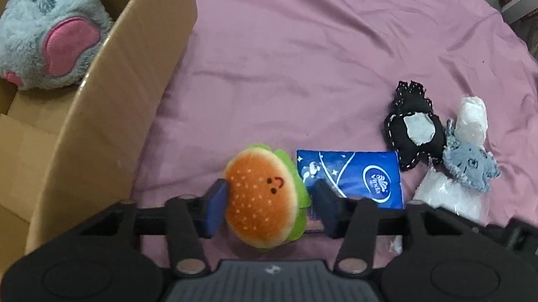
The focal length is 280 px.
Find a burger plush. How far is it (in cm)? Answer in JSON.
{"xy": [267, 196], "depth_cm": 13.7}
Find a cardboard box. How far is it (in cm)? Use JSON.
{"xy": [59, 154], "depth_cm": 7.5}
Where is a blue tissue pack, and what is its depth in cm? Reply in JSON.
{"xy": [354, 174], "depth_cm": 16.5}
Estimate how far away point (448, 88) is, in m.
0.24
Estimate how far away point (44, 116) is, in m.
0.16
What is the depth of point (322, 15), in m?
0.25
